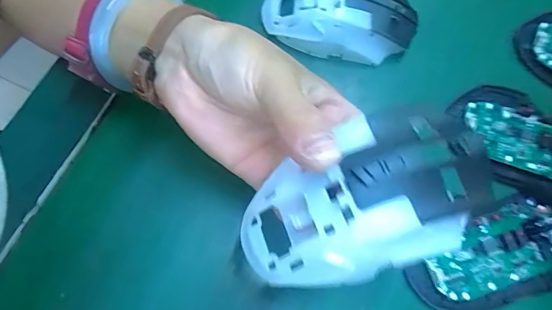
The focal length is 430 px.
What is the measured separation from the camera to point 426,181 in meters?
0.177

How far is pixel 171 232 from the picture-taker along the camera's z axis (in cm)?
30.4

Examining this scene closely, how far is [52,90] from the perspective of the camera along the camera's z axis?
0.321 metres

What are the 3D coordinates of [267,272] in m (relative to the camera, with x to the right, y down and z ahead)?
(-0.004, 0.056, 0.203)

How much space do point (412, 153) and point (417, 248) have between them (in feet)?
0.132

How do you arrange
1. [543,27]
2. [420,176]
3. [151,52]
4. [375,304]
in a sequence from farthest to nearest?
[543,27]
[375,304]
[151,52]
[420,176]

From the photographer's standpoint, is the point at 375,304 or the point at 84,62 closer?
the point at 84,62

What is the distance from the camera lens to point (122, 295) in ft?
0.985

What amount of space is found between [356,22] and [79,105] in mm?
213

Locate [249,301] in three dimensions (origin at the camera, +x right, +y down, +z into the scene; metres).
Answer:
(-0.019, 0.103, 0.303)

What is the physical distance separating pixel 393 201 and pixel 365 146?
0.026 metres

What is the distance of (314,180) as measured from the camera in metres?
0.189

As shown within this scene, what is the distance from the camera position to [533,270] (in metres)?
0.286

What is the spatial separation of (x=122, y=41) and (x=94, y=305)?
181 mm

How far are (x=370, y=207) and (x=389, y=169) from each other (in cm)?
1.7

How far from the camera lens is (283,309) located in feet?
0.985

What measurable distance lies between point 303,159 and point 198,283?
0.570 ft

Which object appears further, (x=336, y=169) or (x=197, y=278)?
(x=197, y=278)

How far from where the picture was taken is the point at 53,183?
0.289 m

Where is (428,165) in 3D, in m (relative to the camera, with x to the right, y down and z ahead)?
(0.064, 0.004, 0.180)

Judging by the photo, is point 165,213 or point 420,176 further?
point 165,213

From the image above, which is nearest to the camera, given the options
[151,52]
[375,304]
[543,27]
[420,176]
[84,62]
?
[420,176]

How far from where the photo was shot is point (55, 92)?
12.62 inches
